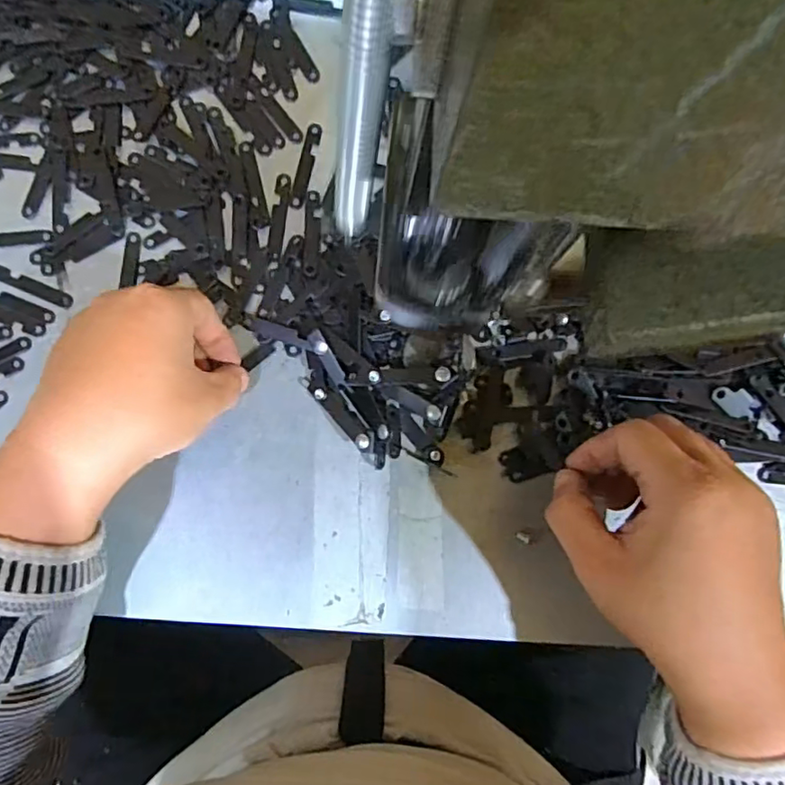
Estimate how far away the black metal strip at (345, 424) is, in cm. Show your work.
Endpoints: (318, 387), (370, 451)
Real span ≈ 4.5 cm
Span in the image = √((370 - 318)² + (451 - 387)²) = 82 px
Focal length ≈ 600 px
Distance = focal length · real span / span in the image = 600 · 4.5 / 82 = 32.9 cm
